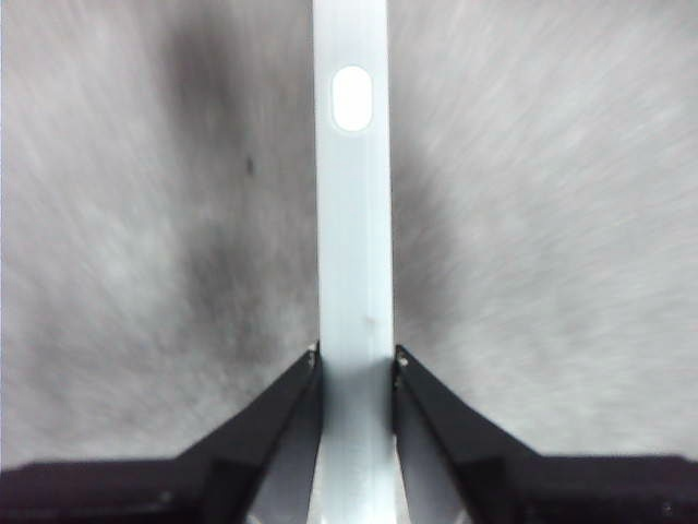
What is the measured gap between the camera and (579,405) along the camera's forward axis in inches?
6.73

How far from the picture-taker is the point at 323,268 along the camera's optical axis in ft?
0.384

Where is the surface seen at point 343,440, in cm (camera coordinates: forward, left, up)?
(11.4, 0.3, -4.1)

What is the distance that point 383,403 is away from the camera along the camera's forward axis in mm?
116

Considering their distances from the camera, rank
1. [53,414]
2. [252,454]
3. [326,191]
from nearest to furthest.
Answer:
[252,454] < [326,191] < [53,414]

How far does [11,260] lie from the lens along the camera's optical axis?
16.3 cm

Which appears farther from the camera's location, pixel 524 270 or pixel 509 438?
pixel 524 270

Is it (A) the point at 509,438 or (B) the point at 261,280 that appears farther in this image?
(B) the point at 261,280

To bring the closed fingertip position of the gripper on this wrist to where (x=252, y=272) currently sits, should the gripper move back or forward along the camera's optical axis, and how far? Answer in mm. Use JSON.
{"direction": "forward", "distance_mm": 35}

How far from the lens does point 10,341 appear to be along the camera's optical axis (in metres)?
0.161

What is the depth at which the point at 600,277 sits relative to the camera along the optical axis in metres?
0.175

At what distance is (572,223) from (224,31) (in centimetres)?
14.0

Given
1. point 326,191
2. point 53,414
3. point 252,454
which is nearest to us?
point 252,454

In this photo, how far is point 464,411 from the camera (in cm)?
9.4

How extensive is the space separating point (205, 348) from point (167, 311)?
0.058 feet

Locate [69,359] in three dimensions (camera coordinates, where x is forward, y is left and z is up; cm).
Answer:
(16.1, 9.3, -3.1)

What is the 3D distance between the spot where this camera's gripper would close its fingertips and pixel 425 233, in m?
0.059

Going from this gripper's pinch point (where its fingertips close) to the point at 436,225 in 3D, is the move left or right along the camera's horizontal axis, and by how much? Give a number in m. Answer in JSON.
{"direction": "right", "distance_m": 0.028}

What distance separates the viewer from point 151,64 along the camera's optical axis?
17.1 centimetres

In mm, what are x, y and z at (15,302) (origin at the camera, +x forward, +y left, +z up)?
(162, 111, -13)

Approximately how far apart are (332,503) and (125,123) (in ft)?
0.451

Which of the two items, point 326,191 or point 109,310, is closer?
point 326,191

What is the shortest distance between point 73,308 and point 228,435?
0.346 ft

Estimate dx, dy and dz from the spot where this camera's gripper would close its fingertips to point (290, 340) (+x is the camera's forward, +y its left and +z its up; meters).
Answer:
(0.033, 0.022, 0.001)

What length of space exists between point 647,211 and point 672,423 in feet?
0.245

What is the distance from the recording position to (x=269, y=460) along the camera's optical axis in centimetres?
8.1

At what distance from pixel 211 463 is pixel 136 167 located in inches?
5.36
